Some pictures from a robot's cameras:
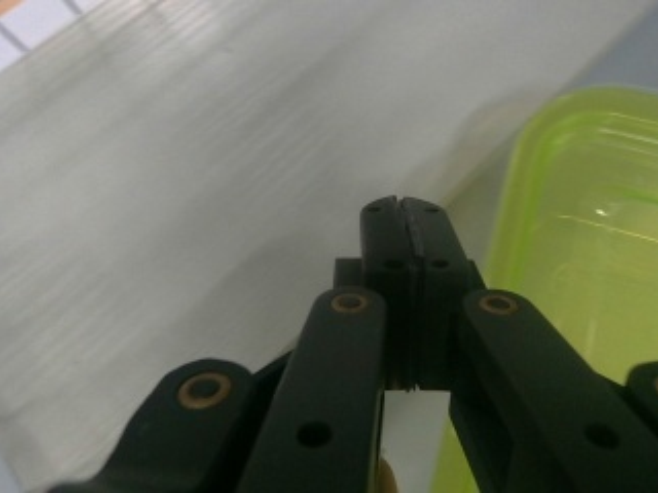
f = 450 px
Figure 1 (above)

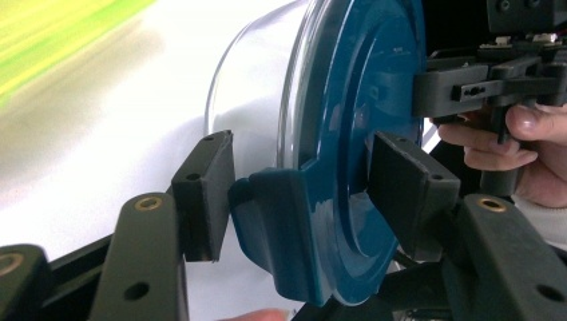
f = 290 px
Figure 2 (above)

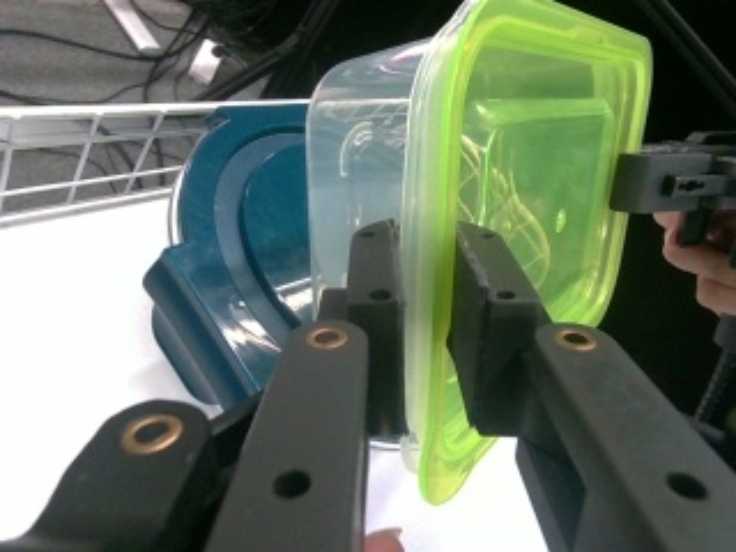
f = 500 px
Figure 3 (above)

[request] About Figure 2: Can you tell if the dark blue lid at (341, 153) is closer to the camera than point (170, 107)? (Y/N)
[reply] Y
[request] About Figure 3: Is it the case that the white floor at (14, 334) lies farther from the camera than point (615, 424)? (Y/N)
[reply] Y
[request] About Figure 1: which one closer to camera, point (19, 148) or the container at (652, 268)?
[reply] The container at (652, 268)
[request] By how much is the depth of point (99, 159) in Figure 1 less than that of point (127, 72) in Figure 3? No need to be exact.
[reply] 145 cm
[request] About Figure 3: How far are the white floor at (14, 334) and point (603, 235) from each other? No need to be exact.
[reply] ~22 cm
